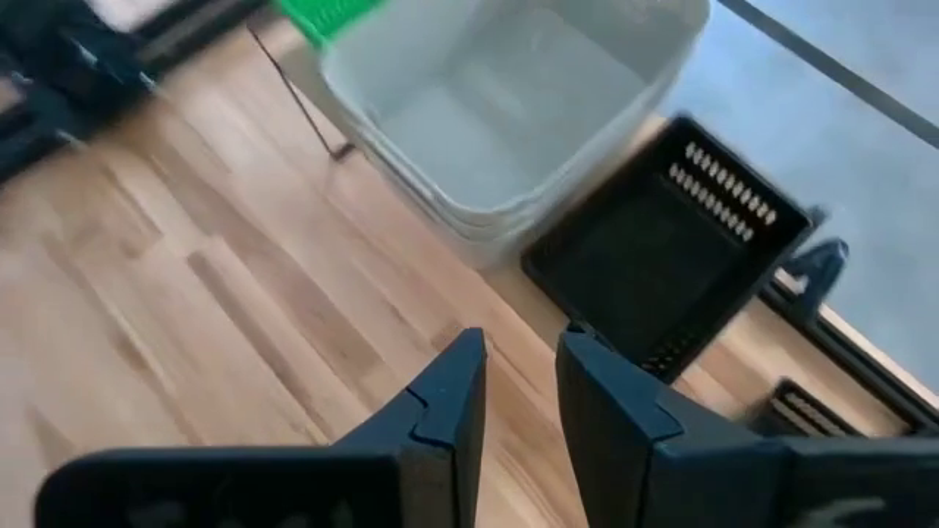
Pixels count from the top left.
Input: Give me the side offset to the black basket seen at (653, 263), measured from the fingertips.
Output: Probably 115 mm right.
Input: So if I just push forward from here, do I pass within 40 mm of the white bin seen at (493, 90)? Answer yes or no.
Output: No.
Input: Estimate the distance from the camera to the white bin.
Output: The depth is 349 mm.
